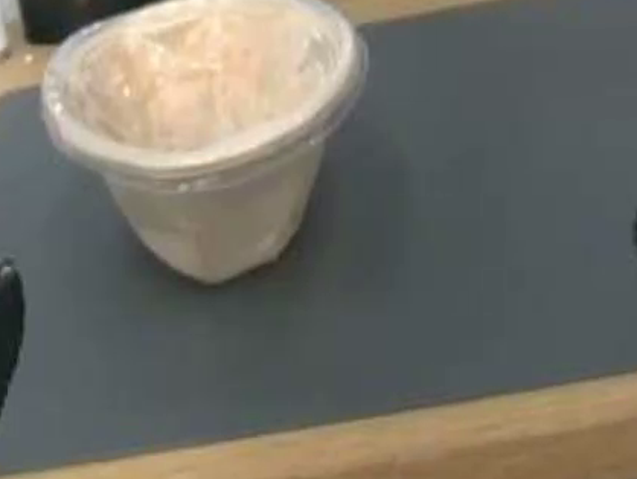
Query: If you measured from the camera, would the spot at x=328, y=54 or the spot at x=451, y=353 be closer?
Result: the spot at x=451, y=353
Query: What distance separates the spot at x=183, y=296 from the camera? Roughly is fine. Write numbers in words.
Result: thirty-four centimetres
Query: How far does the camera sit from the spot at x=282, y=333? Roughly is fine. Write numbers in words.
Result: thirty-one centimetres
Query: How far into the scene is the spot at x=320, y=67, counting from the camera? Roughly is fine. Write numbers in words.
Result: thirty-three centimetres
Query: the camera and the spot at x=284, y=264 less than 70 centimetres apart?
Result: yes
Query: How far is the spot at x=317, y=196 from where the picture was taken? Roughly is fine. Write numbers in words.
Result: forty centimetres
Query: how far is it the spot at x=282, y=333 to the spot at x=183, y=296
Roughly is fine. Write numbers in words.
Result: six centimetres
